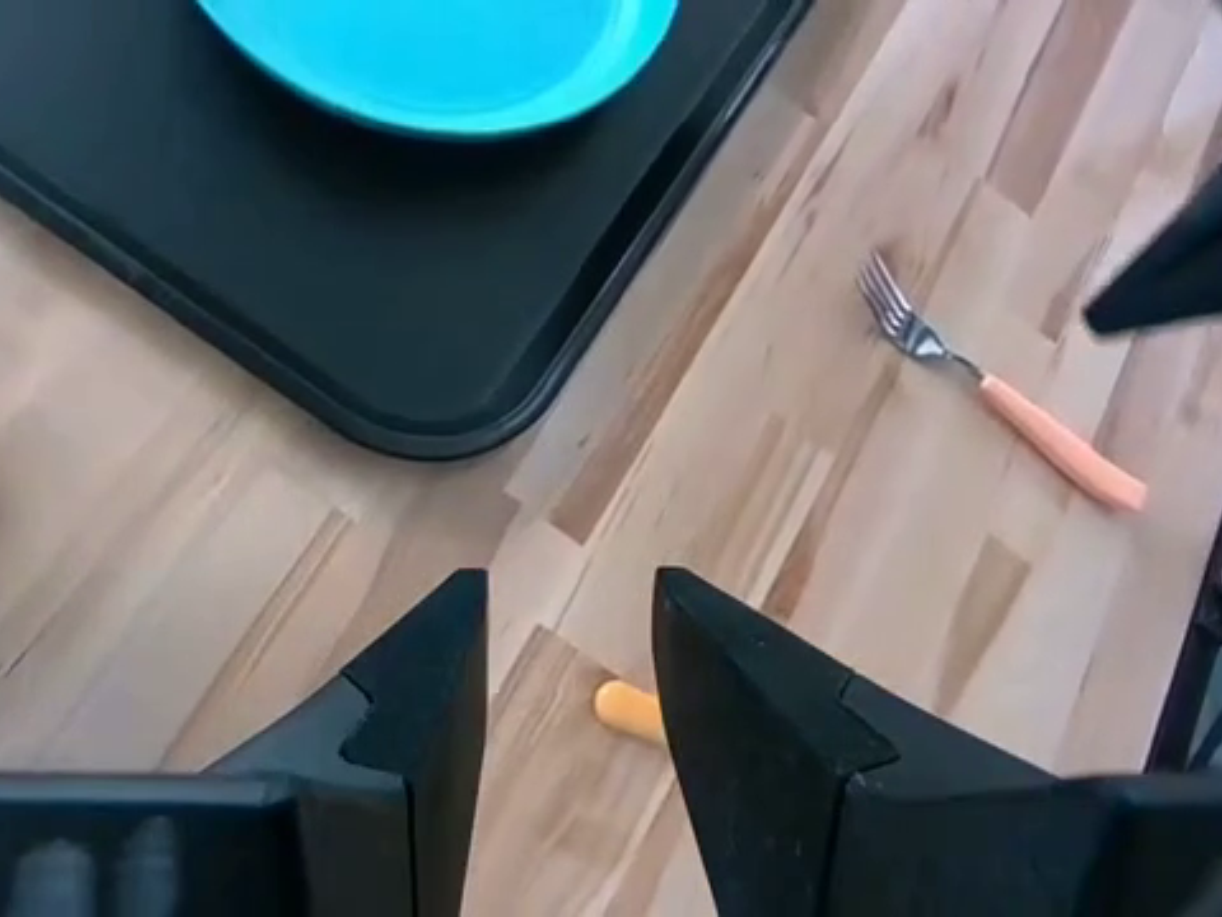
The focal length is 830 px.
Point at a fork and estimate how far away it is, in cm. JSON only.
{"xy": [1067, 449], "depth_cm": 44.4}
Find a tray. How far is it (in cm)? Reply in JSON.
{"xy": [400, 268], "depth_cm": 37.3}
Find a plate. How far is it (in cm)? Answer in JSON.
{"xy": [434, 67], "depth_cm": 38.9}
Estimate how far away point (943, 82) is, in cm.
48.7
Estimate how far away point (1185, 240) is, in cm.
24.0
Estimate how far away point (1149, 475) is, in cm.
46.8
